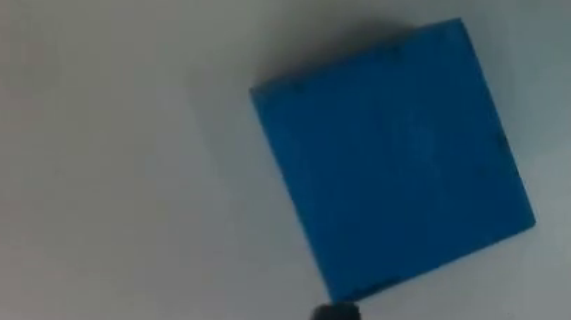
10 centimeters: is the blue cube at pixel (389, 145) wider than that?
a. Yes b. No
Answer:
b
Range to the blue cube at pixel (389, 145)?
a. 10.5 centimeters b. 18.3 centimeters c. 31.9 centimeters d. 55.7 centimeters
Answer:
b
